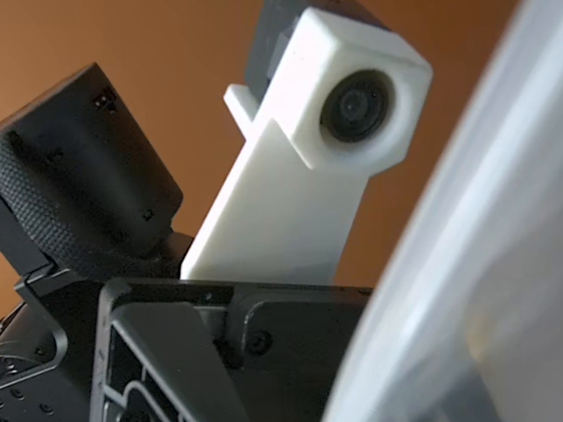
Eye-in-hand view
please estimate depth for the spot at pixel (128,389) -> 144 mm.
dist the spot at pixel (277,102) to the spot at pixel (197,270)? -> 56 mm.
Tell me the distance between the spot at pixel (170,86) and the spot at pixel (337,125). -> 580 mm.
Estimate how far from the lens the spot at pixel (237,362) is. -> 169 mm.
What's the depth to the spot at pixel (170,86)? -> 718 mm.
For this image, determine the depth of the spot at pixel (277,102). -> 165 mm.
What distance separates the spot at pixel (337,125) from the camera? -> 166 mm.
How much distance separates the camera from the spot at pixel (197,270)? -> 187 mm.
